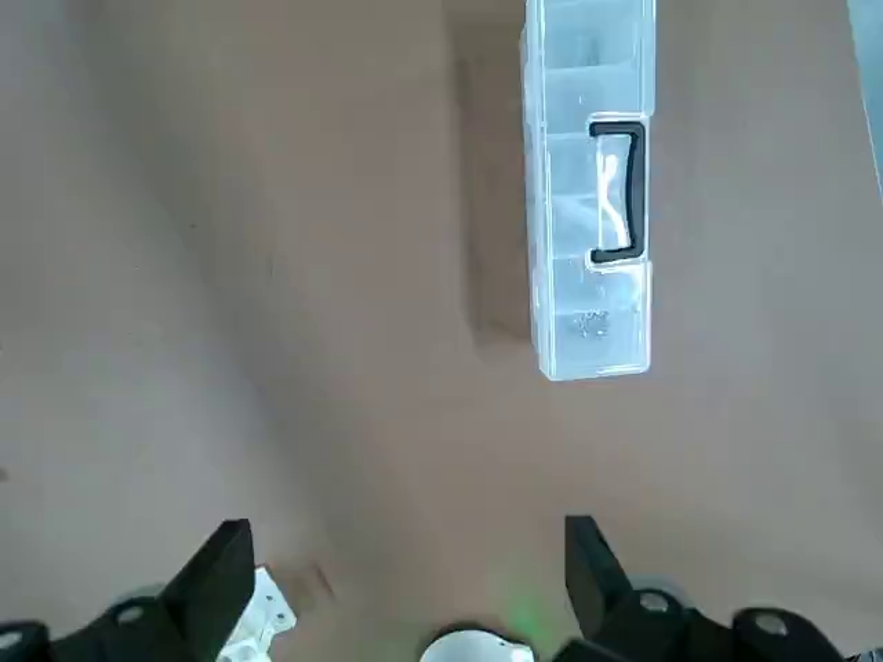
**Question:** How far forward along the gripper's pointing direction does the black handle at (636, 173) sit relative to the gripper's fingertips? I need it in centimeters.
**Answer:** about 34.9 cm

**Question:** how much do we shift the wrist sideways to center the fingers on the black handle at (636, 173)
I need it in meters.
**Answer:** 0.183 m to the right

